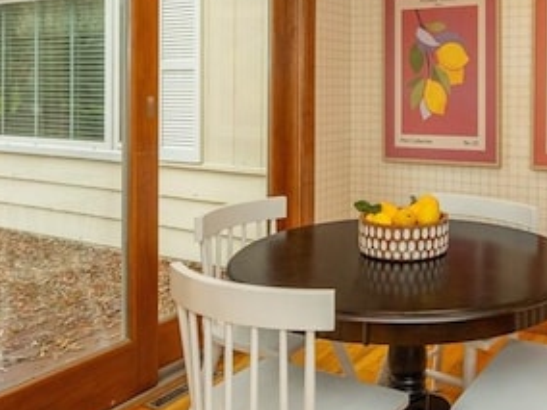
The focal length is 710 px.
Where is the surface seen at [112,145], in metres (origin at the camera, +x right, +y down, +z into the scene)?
(-0.64, -0.24, 2.83)

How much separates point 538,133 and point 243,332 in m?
2.01

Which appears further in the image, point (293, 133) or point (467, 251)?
point (293, 133)

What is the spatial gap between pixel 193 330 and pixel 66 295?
1171 mm

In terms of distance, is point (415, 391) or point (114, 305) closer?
point (415, 391)

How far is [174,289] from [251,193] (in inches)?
78.5

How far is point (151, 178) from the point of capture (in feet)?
9.61

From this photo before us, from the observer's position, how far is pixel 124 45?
9.15ft

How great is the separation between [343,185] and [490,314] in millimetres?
2490

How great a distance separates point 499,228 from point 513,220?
9.4 inches

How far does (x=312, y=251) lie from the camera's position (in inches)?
91.8

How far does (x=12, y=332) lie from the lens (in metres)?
2.62

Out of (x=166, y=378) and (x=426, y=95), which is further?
(x=426, y=95)

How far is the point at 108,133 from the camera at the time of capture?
282 cm

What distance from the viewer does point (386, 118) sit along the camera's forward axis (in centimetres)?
406

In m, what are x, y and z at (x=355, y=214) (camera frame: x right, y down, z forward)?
(0.50, 0.05, 4.31)

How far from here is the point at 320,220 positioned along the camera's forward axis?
13.1ft

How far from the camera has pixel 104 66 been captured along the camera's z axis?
278 centimetres

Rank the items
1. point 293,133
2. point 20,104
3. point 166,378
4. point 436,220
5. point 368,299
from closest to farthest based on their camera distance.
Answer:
point 368,299 → point 436,220 → point 20,104 → point 166,378 → point 293,133

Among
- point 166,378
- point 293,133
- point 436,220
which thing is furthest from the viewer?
point 293,133

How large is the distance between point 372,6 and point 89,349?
2.45 metres

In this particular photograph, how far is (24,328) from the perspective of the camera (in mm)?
2659

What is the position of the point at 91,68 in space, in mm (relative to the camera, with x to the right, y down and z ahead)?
(-708, -537, 2747)
